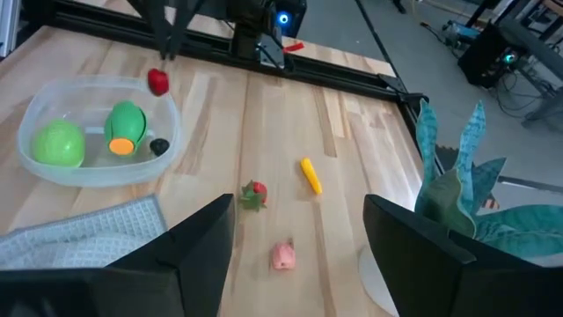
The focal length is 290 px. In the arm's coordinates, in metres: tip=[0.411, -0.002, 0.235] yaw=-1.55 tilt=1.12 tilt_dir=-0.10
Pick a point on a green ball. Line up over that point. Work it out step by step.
Green ball: at (52, 143)
Spot straight below the gripper: below the image
Offset right in the image ≈ -0.220 m
Offset up in the image ≈ 0.159 m
Image right, in the arm's axes = (cos(yaw), sin(yaw)) = (cos(-1.55), sin(-1.55)) = (0.021, -1.000)
Image up, in the arm's axes = (-sin(yaw), cos(yaw)) = (1.000, 0.021)
Move = offset right × image right + offset up × image up = -0.220 × (0.021, -1.000) + 0.159 × (1.000, 0.021) = (0.154, 0.223) m
Target = tip + move = (0.411, -0.002) + (0.154, 0.223) = (0.565, 0.221) m
Length of the move = √(0.154² + 0.223²) = 0.271 m
Lined up to begin with (within 0.02 m)? 0.271 ≥ 0.02, so no
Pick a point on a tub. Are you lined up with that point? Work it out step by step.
Tub: at (106, 177)
Spot straight below the gripper: below the image
Offset right in the image ≈ -0.154 m
Offset up in the image ≈ 0.130 m
Image right, in the arm's axes = (cos(yaw), sin(yaw)) = (cos(-1.55), sin(-1.55)) = (0.021, -1.000)
Image up, in the arm's axes = (-sin(yaw), cos(yaw)) = (1.000, 0.021)
Move = offset right × image right + offset up × image up = -0.154 × (0.021, -1.000) + 0.130 × (1.000, 0.021) = (0.127, 0.157) m
Target = tip + move = (0.411, -0.002) + (0.127, 0.157) = (0.538, 0.155) m
Length of the move = √(0.127² + 0.157²) = 0.202 m
Lined up (within 0.02 m)? 0.202 ≥ 0.02, so no
